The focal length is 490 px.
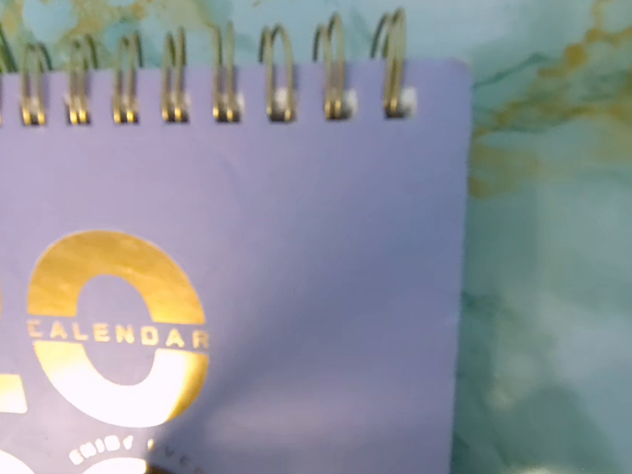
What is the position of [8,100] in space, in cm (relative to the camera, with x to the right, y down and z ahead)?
(-5.1, -2.1, 7.5)

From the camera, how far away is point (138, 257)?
0.081 metres

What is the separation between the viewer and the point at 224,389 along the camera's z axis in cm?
8.5

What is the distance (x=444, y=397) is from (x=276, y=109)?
0.166 ft

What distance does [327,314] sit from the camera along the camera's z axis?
80 millimetres

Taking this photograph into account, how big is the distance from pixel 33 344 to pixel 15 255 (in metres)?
0.017

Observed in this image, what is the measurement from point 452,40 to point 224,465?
8.1 cm

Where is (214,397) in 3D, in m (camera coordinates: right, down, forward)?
(-0.018, 0.027, 0.086)

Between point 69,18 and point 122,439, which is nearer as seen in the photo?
point 122,439

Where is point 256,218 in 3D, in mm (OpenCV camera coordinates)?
(-10, -3, 77)

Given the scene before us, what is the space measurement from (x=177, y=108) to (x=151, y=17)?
0.188 ft

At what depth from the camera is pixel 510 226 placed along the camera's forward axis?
0.274 ft

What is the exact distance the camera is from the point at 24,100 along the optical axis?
7.5cm

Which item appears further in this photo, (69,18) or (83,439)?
(69,18)

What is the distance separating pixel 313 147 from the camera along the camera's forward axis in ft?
0.242

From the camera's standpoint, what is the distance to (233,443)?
0.288 feet

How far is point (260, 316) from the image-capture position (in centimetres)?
8.1

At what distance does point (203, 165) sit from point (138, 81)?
1.6 cm

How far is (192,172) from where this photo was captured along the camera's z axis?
0.076 m

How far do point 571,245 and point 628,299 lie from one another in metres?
0.010
